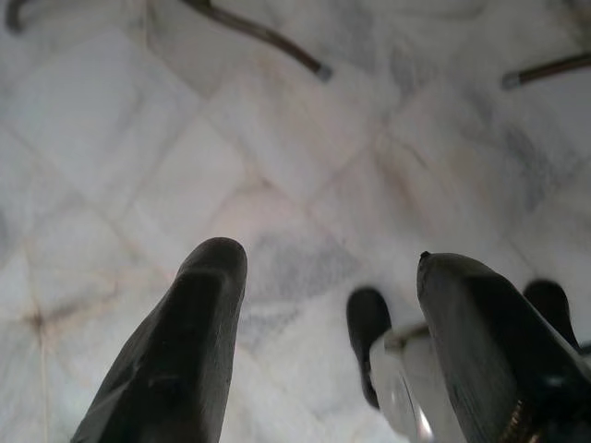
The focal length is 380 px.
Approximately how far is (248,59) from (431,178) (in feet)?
1.327

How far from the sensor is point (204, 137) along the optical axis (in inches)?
27.36

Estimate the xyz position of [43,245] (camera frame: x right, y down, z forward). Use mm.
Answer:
(-496, 44, 699)

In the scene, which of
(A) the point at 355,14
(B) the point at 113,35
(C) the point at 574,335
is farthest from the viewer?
(B) the point at 113,35

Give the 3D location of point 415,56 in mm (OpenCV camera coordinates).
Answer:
(201, -306, 692)

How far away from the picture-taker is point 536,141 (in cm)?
66.1

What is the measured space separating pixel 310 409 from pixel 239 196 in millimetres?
386

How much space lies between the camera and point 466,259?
0.089 meters

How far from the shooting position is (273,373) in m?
0.641

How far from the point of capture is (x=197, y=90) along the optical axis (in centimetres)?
71.1

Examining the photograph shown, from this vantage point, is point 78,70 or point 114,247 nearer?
point 114,247

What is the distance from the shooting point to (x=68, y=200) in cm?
70.8

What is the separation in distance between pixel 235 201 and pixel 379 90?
1.079 ft

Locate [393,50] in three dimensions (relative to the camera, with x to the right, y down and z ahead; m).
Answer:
(0.162, -0.319, 0.693)

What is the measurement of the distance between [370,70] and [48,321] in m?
0.756

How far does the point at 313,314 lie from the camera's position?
2.123ft

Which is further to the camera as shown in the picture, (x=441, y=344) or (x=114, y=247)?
(x=114, y=247)

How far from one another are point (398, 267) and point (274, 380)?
0.942 ft

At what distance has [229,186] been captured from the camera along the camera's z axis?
680 millimetres

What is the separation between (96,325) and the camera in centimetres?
67.7

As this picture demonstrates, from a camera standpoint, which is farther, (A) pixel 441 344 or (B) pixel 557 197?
(B) pixel 557 197

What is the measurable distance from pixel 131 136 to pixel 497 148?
0.676 m

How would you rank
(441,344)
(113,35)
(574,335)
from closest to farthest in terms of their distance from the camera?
(441,344), (574,335), (113,35)
